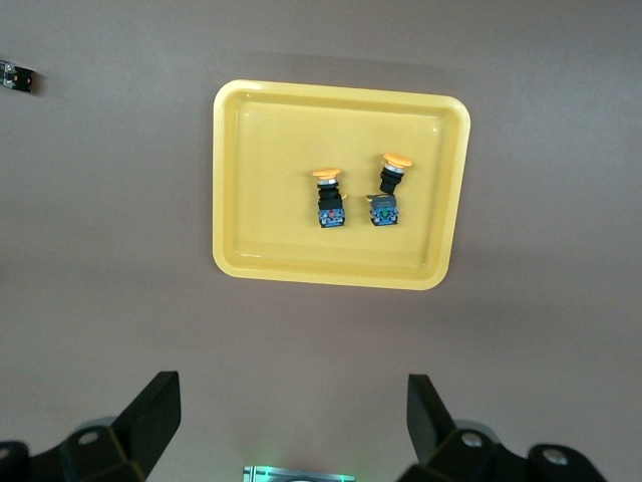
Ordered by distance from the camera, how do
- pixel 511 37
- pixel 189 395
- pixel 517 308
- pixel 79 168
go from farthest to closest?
pixel 189 395
pixel 517 308
pixel 79 168
pixel 511 37

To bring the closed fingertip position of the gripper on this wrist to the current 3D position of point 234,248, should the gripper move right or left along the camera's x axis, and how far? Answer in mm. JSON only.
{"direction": "left", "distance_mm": 120}

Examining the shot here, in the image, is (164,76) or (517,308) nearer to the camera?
(164,76)

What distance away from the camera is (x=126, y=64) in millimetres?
510

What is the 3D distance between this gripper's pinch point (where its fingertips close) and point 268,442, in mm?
571

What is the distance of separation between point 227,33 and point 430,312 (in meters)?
0.484

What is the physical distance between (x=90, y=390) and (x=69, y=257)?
0.227 metres

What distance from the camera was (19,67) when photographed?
1.603 feet

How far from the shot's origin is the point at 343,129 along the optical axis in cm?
52.8

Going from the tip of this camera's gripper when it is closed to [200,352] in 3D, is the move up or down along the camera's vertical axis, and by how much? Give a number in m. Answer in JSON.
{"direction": "down", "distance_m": 0.115}

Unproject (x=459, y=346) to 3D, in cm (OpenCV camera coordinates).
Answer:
(21.3, 16.3, 60.5)

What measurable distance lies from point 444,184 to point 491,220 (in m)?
0.092

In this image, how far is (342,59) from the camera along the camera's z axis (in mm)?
506

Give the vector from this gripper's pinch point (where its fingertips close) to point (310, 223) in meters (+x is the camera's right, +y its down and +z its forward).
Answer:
(-0.008, -0.087, 0.397)

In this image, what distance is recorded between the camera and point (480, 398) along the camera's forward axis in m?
0.628

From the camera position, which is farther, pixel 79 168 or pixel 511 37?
pixel 79 168

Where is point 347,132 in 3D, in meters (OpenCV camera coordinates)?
(0.033, -0.150, 0.529)

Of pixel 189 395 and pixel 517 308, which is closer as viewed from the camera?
pixel 517 308

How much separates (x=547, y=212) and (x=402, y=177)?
221mm

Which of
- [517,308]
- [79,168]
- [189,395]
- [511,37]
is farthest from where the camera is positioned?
[189,395]

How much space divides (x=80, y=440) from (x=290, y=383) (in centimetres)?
55.0

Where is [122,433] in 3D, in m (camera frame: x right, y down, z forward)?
(-0.059, 0.056, 0.113)

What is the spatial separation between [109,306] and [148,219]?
157mm

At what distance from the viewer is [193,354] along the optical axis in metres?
0.614

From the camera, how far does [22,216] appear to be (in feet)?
1.841

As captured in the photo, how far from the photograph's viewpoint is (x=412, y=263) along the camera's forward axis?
0.575 metres

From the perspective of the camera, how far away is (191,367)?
2.035 ft
